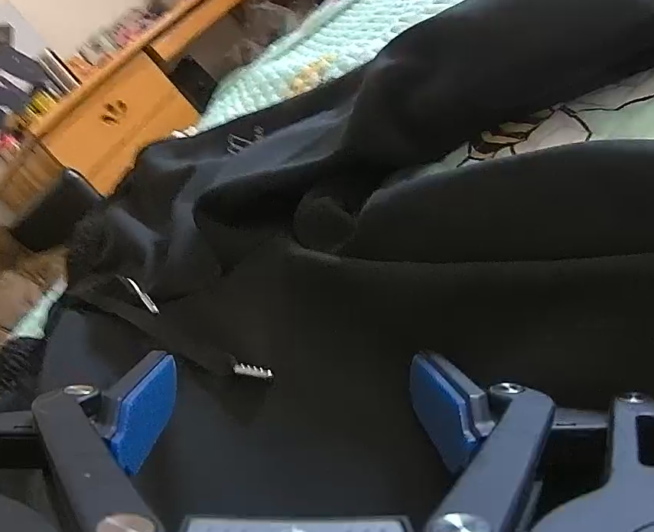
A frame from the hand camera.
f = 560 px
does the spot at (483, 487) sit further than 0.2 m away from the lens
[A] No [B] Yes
A
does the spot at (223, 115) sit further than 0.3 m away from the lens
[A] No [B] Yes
B
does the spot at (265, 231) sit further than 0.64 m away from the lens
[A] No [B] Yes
A
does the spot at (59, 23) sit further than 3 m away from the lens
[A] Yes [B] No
B
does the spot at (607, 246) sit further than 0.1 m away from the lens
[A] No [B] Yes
B
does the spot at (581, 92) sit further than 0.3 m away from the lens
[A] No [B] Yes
A
